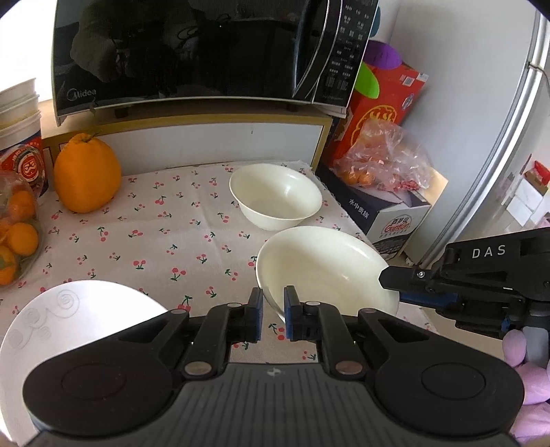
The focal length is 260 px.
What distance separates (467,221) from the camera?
567 mm

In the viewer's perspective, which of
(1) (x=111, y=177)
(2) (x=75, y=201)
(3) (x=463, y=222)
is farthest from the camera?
(3) (x=463, y=222)

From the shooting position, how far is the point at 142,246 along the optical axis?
0.256 m

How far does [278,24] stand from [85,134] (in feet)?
0.956

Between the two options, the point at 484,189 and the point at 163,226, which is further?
the point at 484,189

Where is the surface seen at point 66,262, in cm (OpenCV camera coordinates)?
(-22.3, 3.3, 20.8)

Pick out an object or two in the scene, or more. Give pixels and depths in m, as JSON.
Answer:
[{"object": "desk", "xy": [165, 219], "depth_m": 0.293}]

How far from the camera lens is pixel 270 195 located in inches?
14.22

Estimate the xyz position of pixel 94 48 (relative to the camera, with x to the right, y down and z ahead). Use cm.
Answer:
(-20.4, -20.9, 17.8)

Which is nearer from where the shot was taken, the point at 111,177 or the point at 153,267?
the point at 153,267

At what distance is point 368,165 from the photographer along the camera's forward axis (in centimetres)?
57.5

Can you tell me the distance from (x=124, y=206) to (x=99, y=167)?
0.066 meters

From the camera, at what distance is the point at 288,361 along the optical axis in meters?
0.201

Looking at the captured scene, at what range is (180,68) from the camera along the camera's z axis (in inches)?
10.01

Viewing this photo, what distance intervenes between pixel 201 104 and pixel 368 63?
0.320 metres

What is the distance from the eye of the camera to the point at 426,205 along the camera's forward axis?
643 mm

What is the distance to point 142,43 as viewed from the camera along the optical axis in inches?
8.17

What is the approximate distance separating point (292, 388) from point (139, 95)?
0.333 metres
